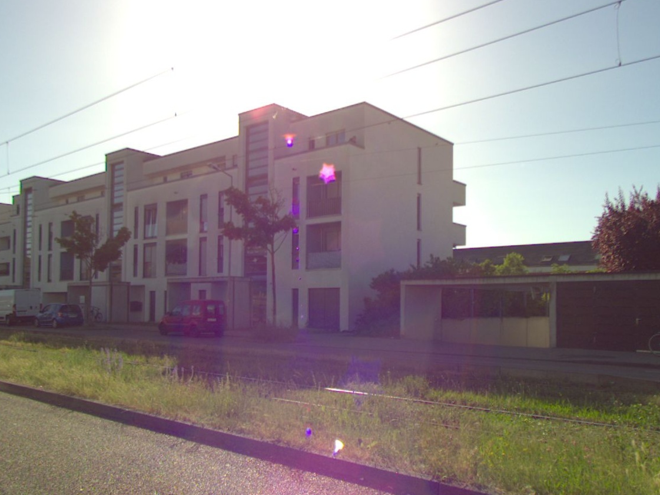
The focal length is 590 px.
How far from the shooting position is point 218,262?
123 feet

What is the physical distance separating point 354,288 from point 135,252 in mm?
20240

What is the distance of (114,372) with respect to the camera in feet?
29.3

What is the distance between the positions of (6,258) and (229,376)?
5987 cm

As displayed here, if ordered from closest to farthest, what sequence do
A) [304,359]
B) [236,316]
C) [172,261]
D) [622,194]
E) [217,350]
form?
[304,359]
[217,350]
[622,194]
[236,316]
[172,261]

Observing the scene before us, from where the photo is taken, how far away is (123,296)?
133 feet

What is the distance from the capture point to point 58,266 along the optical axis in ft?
166

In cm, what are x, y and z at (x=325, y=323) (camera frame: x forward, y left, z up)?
(3178, 26, -401)

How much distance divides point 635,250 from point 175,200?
2852 cm

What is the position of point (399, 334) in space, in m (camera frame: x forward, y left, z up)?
(27.64, -3.22, -3.97)

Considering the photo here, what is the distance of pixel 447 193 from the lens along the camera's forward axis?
4052 centimetres

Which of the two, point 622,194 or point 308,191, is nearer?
point 622,194

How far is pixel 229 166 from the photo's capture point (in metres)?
39.5

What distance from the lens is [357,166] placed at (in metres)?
32.3

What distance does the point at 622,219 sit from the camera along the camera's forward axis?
2750 centimetres

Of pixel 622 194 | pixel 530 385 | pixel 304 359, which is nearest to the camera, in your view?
pixel 530 385

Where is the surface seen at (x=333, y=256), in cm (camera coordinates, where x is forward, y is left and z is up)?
(3192, -13, -48)

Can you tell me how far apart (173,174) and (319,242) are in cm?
1665

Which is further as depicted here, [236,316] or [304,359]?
[236,316]

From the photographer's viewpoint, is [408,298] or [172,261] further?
[172,261]

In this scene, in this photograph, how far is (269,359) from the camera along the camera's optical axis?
14.9 m

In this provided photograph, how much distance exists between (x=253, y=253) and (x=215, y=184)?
5.72 metres

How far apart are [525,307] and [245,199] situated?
18627mm
